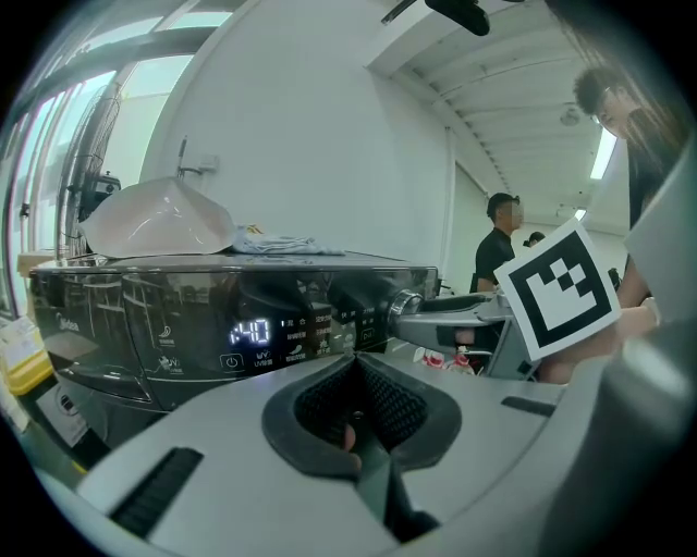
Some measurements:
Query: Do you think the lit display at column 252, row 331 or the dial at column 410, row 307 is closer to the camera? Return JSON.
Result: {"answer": "lit display"}
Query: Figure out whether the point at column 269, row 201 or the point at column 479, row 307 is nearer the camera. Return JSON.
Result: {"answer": "point at column 479, row 307"}
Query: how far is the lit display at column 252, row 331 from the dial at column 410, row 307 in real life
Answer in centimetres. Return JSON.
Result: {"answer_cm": 16.8}
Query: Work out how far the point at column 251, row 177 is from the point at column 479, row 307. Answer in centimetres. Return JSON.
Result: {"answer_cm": 92.0}
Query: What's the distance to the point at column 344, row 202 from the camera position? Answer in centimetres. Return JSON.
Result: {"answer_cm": 91.5}
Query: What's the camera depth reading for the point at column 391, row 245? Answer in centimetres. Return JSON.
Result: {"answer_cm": 117.6}
